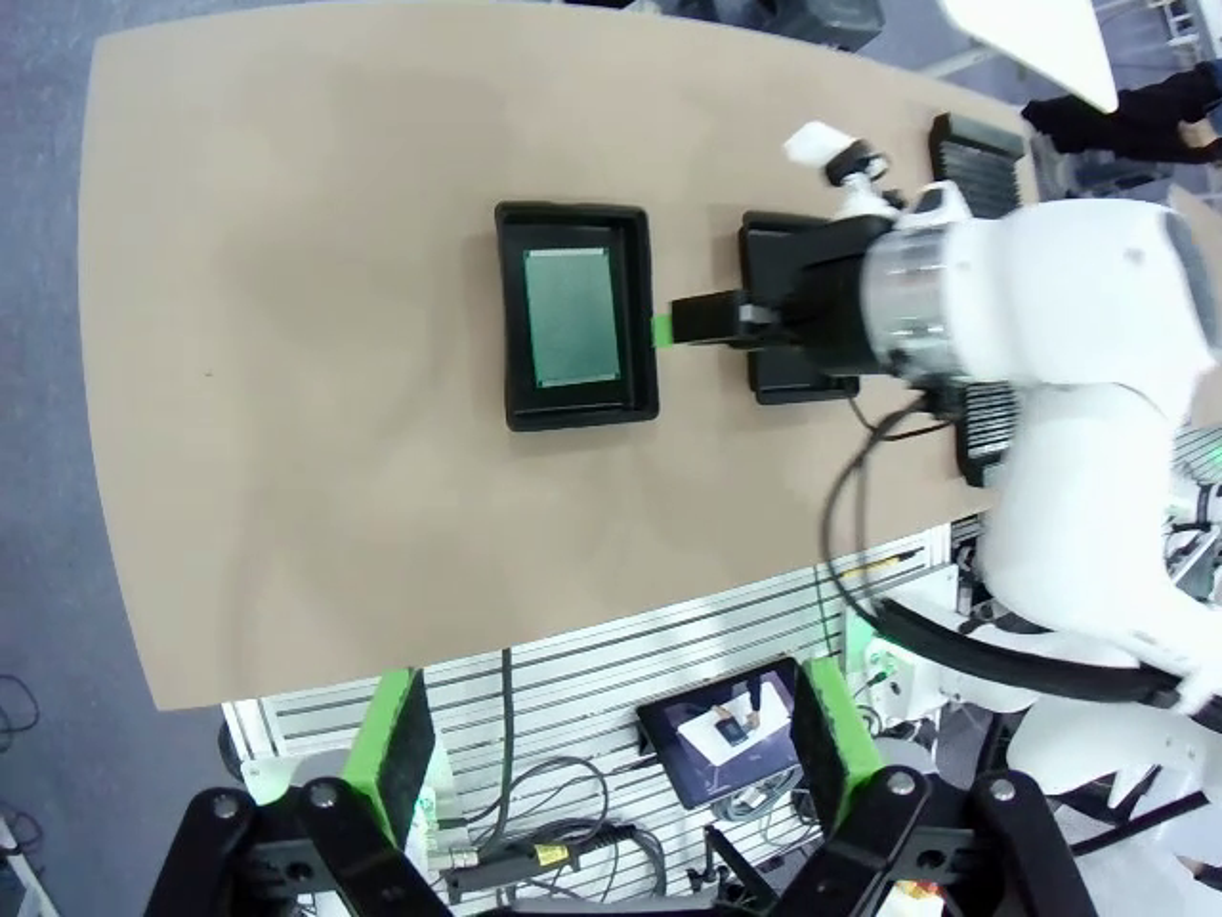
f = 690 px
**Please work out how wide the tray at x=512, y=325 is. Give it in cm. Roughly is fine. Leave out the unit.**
13

